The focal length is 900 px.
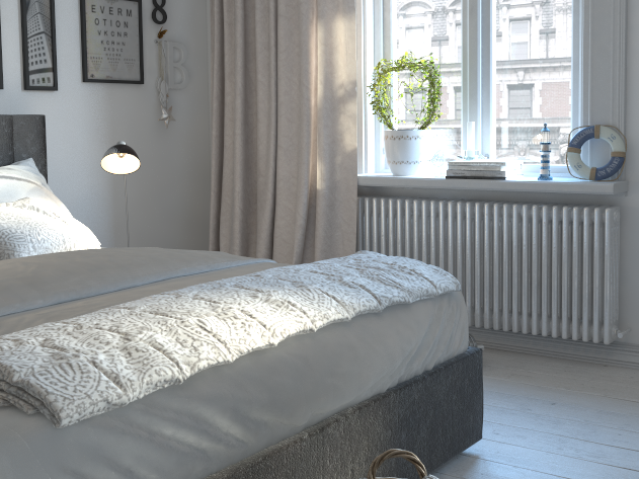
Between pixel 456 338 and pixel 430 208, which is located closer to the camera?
pixel 456 338

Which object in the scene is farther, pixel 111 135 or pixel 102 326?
pixel 111 135

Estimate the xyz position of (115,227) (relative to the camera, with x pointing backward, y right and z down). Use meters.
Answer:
(-4.38, -0.98, -0.06)

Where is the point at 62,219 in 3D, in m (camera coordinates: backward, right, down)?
(-3.30, -0.94, -0.08)

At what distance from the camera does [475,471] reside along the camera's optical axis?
259cm

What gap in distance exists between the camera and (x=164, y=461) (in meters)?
1.63

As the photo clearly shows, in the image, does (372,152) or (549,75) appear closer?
(549,75)

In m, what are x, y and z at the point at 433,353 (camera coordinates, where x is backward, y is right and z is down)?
(-2.47, 0.31, 0.31)

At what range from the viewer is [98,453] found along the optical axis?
1532 millimetres

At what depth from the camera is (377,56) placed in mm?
4272

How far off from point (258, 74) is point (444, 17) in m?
0.92

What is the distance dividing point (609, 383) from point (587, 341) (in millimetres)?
350

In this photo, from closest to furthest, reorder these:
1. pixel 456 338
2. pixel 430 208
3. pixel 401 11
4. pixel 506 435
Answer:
pixel 456 338
pixel 506 435
pixel 430 208
pixel 401 11

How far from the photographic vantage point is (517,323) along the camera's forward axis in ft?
12.4

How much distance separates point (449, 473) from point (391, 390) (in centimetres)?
43

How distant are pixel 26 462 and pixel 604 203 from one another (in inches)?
109

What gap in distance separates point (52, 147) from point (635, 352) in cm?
266

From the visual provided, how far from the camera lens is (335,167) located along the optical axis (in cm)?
413

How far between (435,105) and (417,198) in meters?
0.43

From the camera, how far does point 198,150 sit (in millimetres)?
4805

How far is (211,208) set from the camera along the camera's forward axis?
447 centimetres

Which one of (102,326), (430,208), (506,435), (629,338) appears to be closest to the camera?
(102,326)

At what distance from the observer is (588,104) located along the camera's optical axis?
3602 millimetres
